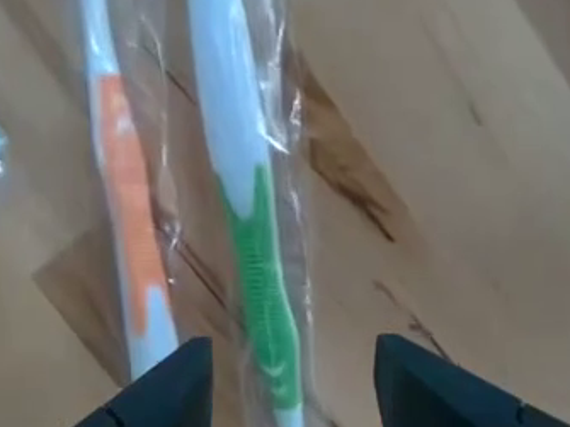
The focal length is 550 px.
[request] If a pointer moved straight across the picture from right to left, would it pass the white-and-green toothbrush at pixel 266,278 before the orange-and-white toothbrush at pixel 130,210?
[reply] yes
[request] If the photo were rotated 180 degrees, which side of the orange-and-white toothbrush at pixel 130,210 would the white-and-green toothbrush at pixel 266,278 be on, right or left?
[reply] left
